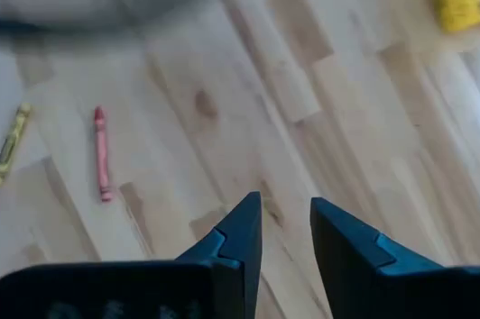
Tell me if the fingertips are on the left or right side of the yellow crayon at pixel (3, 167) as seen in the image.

right

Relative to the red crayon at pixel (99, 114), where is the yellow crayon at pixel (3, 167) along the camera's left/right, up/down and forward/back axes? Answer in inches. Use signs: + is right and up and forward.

-3.2, -2.0, -0.7

